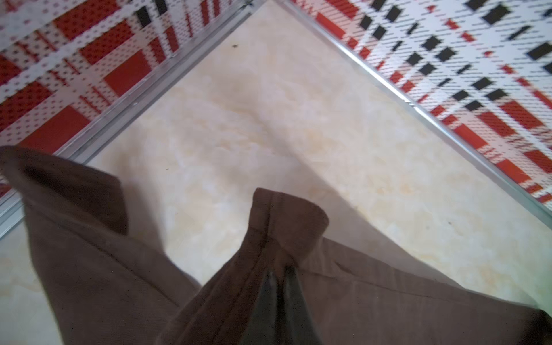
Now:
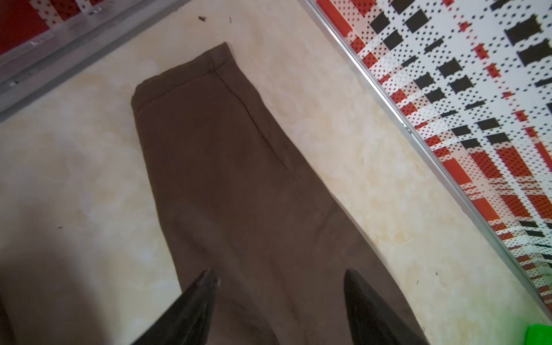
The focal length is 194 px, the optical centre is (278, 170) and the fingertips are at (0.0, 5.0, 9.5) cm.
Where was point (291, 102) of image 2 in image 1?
[299, 90]
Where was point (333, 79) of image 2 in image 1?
[333, 71]
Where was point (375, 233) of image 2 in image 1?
[379, 184]
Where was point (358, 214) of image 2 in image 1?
[361, 168]
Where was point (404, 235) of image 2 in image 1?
[409, 186]
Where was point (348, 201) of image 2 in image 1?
[351, 158]
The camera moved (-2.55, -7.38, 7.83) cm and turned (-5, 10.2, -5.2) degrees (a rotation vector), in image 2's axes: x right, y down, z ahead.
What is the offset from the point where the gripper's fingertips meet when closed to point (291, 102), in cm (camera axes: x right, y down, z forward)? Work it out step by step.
Match in image 1: (299, 90)
Lens distortion: small, but non-square pixels can throw off triangulation
Depth ~ 23.1 cm
Right of the camera ~ 1.5 cm
Down from the camera ~ -7.6 cm
Offset = (right, down, depth) - fingertips = (1.5, -7.6, 23.1) - (0.0, 5.0, 9.5) = (1.5, -12.6, 13.6) cm
Would the fingertips close on that exact spot? no
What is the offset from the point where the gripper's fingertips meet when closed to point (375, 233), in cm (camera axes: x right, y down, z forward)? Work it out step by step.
Match in image 1: (379, 184)
Lens distortion: small
With the camera's turn undone = (379, 184) rotated by (5, -10.2, 5.2) degrees = (337, 174)
Shift in y = 174 - 233 = -59 px
Pixels from centre = 174 - 170 = 4 px
Depth = (focal length * move down - pixels from centre * move ahead) / shift = (194 * (-7.38) - 4 * 7.83) / (-59) = (-1431.72 - 31.32) / (-59) = -1463.04 / (-59) = 24.8 cm
Right of the camera ~ 12.5 cm
Down from the camera ~ 7.5 cm
Offset = (right, down, depth) - fingertips = (12.5, 7.5, 24.8) - (0.0, 5.0, 9.5) = (12.5, 2.5, 15.3) cm
Would the fingertips close on that exact spot? no
